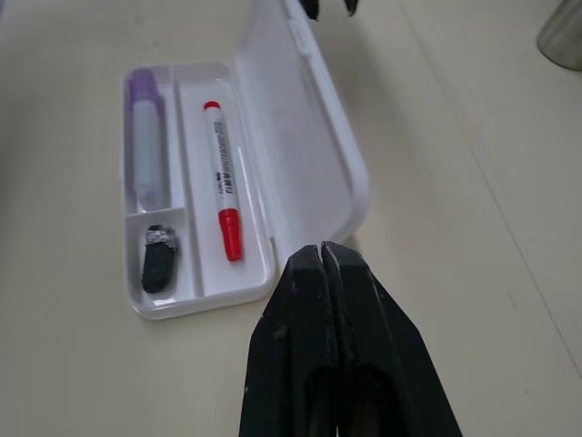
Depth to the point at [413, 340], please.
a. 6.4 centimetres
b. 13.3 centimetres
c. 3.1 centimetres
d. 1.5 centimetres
a.
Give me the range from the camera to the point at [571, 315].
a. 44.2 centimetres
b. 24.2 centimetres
b.
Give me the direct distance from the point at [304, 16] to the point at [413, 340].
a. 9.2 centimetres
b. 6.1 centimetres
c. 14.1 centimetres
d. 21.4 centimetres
d.
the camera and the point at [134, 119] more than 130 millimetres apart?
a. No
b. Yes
b.
